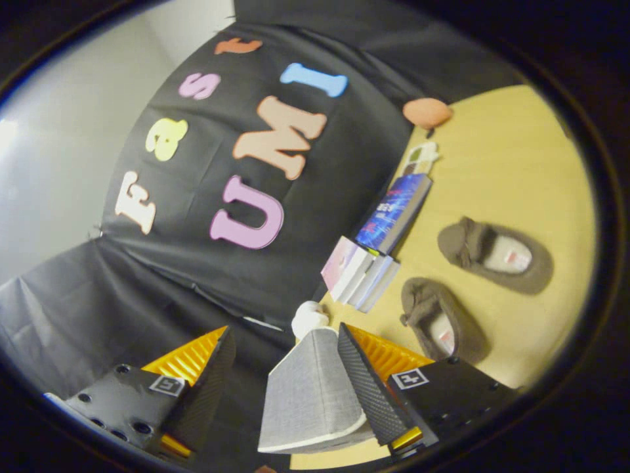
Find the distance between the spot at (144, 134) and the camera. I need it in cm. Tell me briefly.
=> Approximately 69.7 centimetres.
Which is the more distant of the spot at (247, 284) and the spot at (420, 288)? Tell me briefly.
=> The spot at (247, 284) is the farther one.
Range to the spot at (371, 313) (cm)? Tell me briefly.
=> Its depth is about 50.8 centimetres.
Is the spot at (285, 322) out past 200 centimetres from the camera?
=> Nope.
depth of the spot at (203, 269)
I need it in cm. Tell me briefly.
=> 90.3 centimetres, roughly.
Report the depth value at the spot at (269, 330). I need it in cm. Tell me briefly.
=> Its depth is about 96.3 centimetres.
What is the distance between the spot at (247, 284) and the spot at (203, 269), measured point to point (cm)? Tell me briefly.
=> Approximately 22.8 centimetres.
